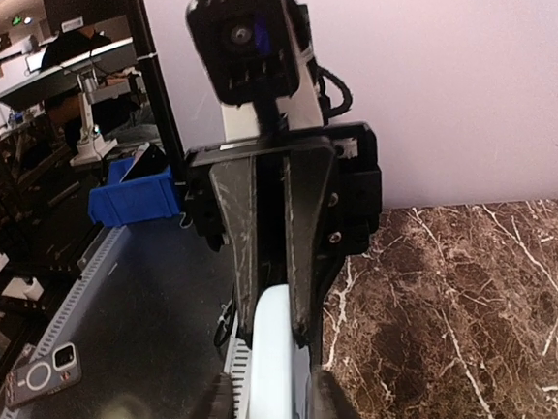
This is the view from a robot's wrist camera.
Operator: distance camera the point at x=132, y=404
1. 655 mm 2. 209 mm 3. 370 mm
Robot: 3.
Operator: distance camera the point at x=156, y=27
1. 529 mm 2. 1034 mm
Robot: 1.
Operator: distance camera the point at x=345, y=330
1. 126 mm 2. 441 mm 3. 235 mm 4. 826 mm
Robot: 2.
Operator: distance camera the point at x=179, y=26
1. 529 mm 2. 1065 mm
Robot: 1.
